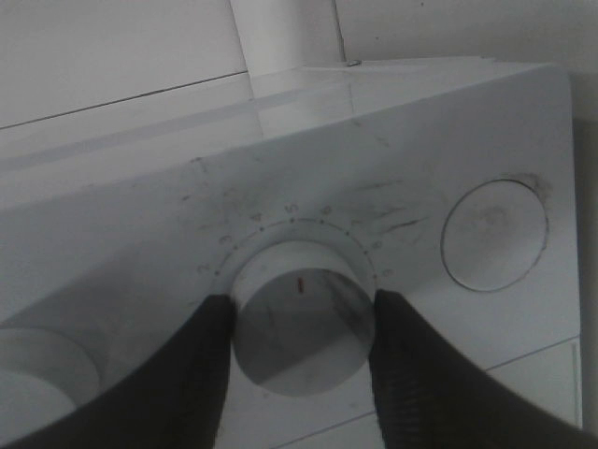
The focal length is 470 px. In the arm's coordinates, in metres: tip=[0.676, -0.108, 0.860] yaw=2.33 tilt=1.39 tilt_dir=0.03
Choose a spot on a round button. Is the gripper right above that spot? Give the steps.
Round button: at (492, 234)
Where the gripper would land: (299, 327)
Offset right in the picture ≈ -0.013 m, ignoring height (the point only appears right of the landing spot because of the viewpoint)
Offset up in the picture ≈ -0.012 m, ignoring height (the point only appears above the landing spot because of the viewpoint)
Picture right, in the arm's axes = (cos(yaw), sin(yaw)) = (cos(2.33), sin(2.33)) = (-0.688, 0.725)
Picture up, in the arm's axes = (-sin(yaw), cos(yaw)) = (-0.725, -0.688)
Move = offset right × picture right + offset up × picture up = -0.013 × (-0.688, 0.725) + (-0.012) × (-0.725, -0.688) = (0.018, -0.001) m
New position = tip + move = (0.676, -0.108) + (0.018, -0.001) = (0.694, -0.109) m
Length of the move = √(0.018² + (-0.001)²) = 0.018 m
Lined up (within 0.02 m)? 0.018 < 0.02, so yes
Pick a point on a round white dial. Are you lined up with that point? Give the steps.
Round white dial: at (300, 300)
Where the gripper would land: (299, 327)
Offset right in the picture ≈ -0.005 m
Offset up in the picture ≈ 0.009 m
Picture right, in the arm's axes = (cos(yaw), sin(yaw)) = (cos(2.33), sin(2.33)) = (-0.688, 0.725)
Picture up, in the arm's axes = (-sin(yaw), cos(yaw)) = (-0.725, -0.688)
Move = offset right × picture right + offset up × picture up = -0.005 × (-0.688, 0.725) + 0.009 × (-0.725, -0.688) = (-0.003, -0.010) m
New position = tip + move = (0.676, -0.108) + (-0.003, -0.010) = (0.673, -0.118) m
Length of the move = √((-0.003)² + (-0.010)²) = 0.010 m
Lined up (within 0.02 m)? 0.010 < 0.02, so yes
